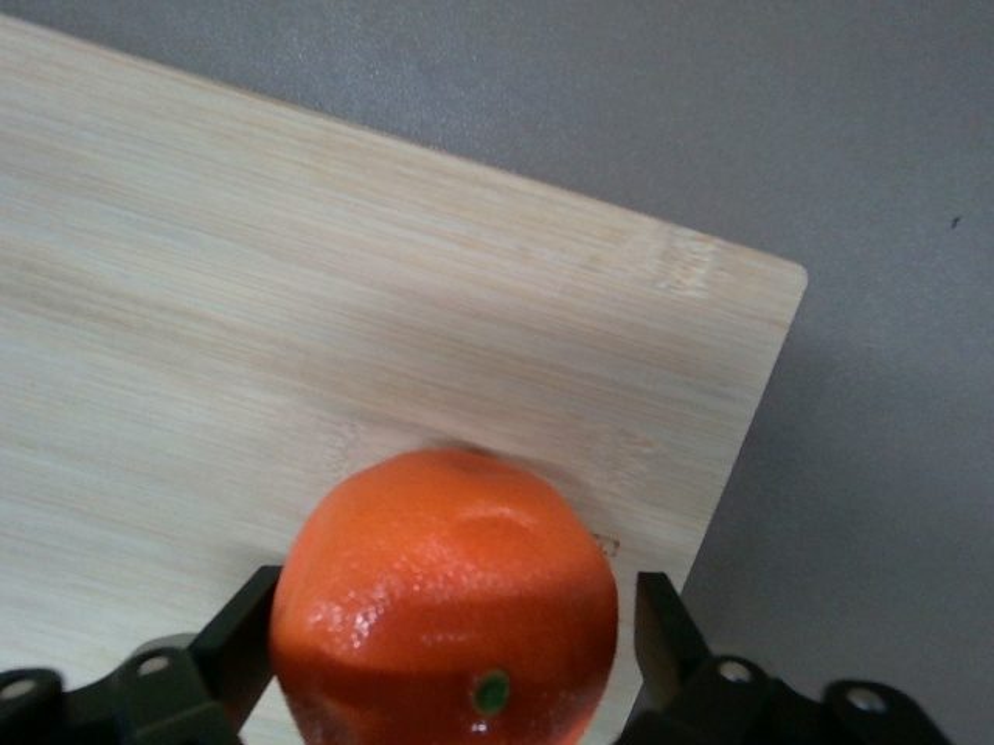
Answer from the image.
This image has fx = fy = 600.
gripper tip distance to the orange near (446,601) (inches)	2
